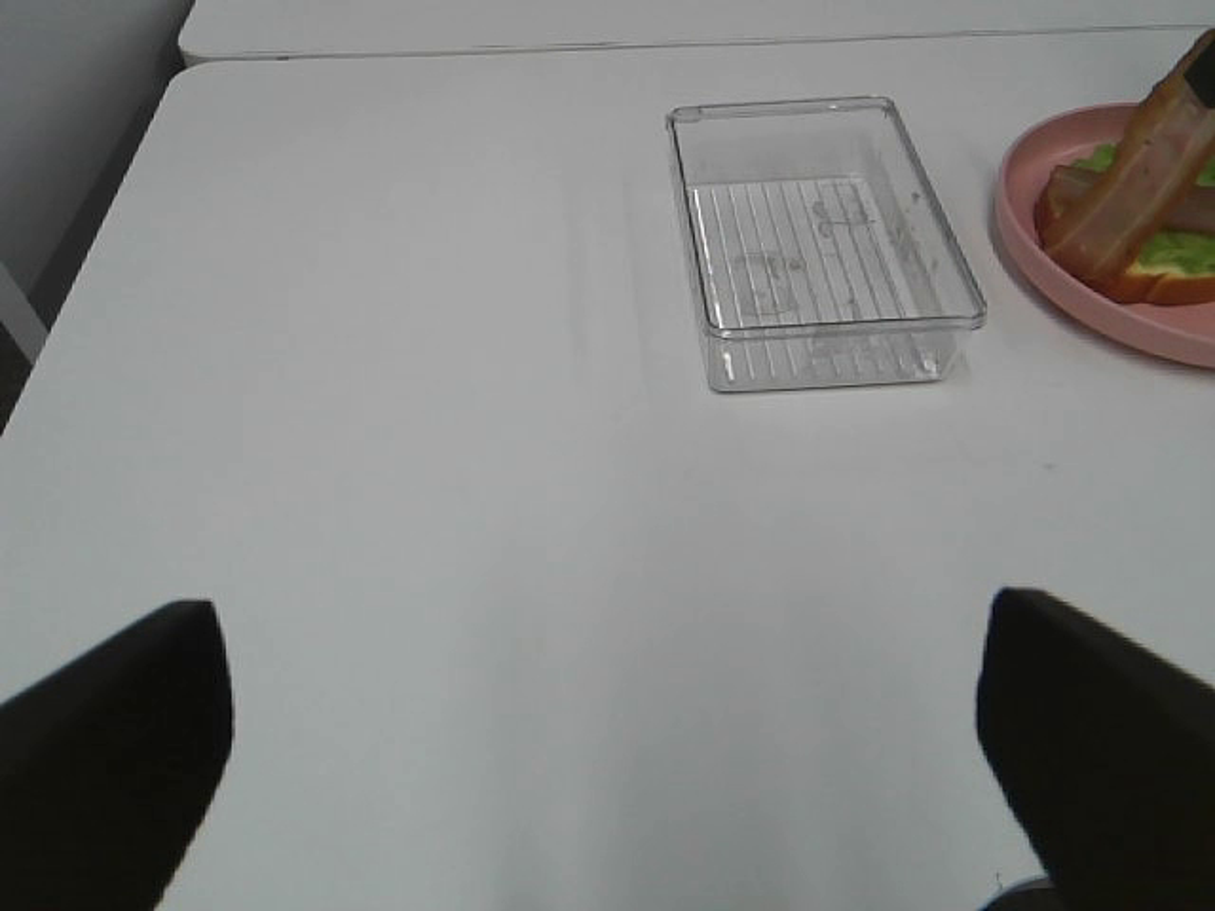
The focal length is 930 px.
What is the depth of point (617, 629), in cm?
39.3
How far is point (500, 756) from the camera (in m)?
0.360
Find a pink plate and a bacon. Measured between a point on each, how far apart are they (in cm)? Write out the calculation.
Pink plate: at (1179, 333), depth ≈ 46.6 cm
Bacon: at (1166, 147), depth ≈ 46.1 cm
Difference across the image ≈ 9.1 cm
Depth difference = 46.6 − 46.1 = 0.5 cm
Distance = √(difference across the image² + depth difference²) = √(9.1² + 0.5²) = 9.1 cm
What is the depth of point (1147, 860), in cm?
8.9
